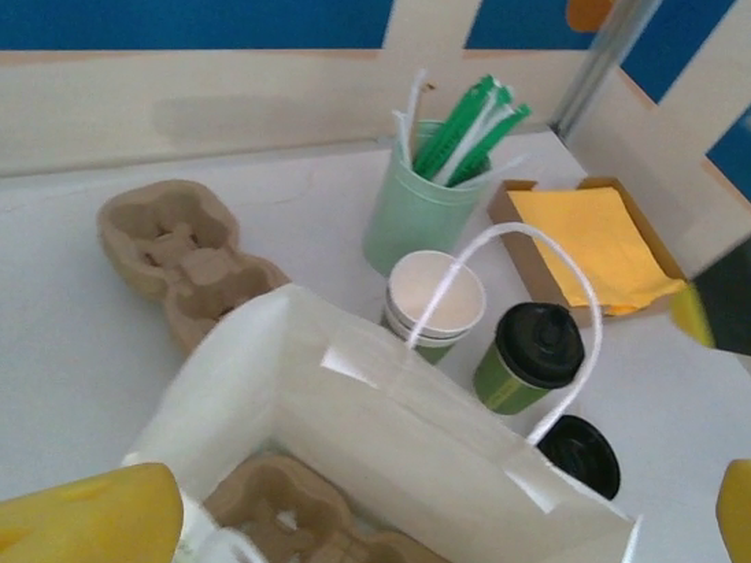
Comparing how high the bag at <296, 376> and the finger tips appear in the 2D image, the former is higher.
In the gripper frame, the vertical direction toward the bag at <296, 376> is down.
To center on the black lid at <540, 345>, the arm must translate right.
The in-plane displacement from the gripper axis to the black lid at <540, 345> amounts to 87 mm right and 185 mm down.
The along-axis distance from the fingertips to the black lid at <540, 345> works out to 349 mm.
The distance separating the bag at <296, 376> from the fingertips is 271 mm.
